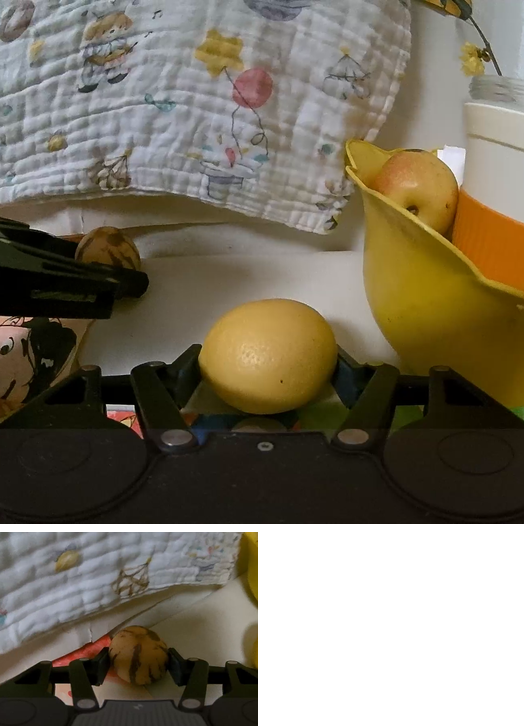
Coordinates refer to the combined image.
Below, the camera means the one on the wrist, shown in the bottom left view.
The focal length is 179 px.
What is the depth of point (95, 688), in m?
0.150
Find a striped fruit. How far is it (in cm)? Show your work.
Position in the image: (139, 654)
Edge pixels: (109, 650), (167, 660)
Span in the image = √((167 - 109)² + (660 - 650)²) = 59 px
Actual span ≈ 4.7 cm
Depth = focal length × actual span / span in the image = 179 × 4.7 / 59 = 14.3 cm
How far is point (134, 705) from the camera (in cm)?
5.7
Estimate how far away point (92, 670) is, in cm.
11.0
